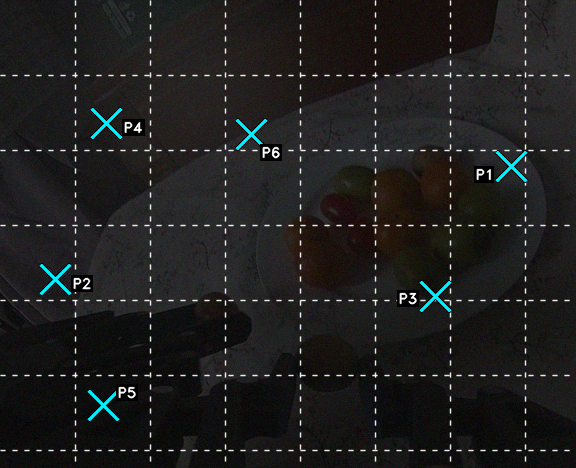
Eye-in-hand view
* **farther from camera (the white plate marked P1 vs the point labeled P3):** The white plate marked P1
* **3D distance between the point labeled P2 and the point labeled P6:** 460 mm
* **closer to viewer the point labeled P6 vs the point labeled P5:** The point labeled P5
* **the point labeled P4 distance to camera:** 623 mm
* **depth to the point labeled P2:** 606 mm
